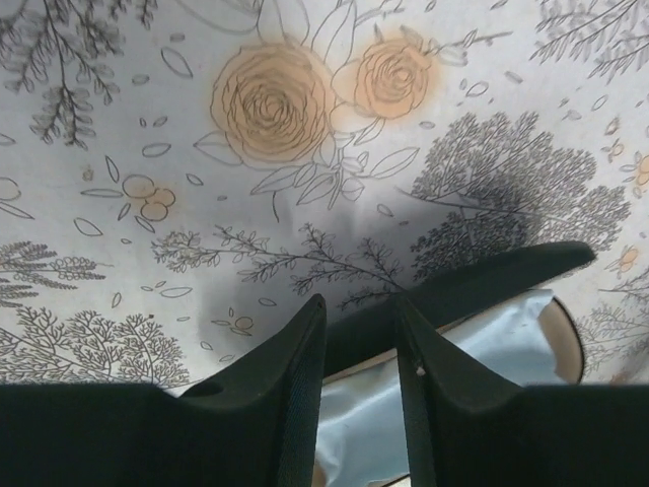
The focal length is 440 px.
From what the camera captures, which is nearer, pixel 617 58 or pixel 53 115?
pixel 53 115

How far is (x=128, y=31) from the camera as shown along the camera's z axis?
0.407ft

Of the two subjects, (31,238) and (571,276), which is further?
(571,276)

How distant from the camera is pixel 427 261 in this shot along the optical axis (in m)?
0.195

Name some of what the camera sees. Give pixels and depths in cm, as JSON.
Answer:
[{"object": "light-blue cloth", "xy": [485, 336], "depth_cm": 19.0}]

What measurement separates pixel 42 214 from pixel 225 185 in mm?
57

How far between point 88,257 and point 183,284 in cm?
3.3

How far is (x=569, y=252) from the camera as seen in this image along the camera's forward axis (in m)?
0.151

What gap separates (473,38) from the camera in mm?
144

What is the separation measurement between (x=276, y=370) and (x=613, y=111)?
0.178 m

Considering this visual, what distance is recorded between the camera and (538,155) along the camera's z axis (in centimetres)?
17.7

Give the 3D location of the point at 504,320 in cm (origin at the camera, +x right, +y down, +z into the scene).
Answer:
(8.2, 3.5, 19.0)

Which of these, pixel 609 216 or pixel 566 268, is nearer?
pixel 566 268

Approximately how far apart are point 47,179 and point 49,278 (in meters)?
0.038

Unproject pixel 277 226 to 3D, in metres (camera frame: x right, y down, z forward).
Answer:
(-0.017, -0.006, 0.168)

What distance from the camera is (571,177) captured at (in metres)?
0.187

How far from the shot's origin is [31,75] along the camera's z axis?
125 mm

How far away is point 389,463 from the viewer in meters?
0.178
